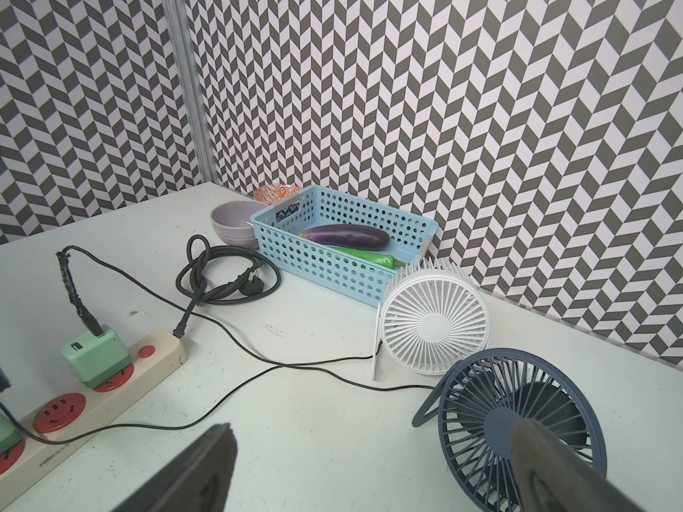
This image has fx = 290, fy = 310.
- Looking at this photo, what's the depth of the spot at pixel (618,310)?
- 43.3 cm.
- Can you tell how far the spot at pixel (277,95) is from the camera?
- 64.1 cm.
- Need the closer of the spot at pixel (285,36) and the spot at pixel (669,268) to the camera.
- The spot at pixel (669,268).
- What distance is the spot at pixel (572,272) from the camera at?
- 44.9 cm.
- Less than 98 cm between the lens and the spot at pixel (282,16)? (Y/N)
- Y.
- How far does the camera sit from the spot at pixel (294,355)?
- 38.2 cm.
